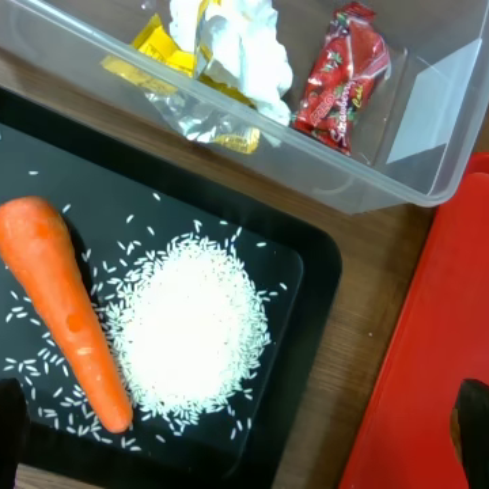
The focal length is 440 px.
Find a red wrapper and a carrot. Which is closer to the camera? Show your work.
Red wrapper: pixel (353, 61), depth ~ 32.0 cm
Carrot: pixel (27, 224), depth ~ 24.4 cm
Depths: 24.4 < 32.0
Closer: carrot
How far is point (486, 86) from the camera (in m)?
0.263
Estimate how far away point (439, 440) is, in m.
0.338
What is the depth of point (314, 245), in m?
0.302
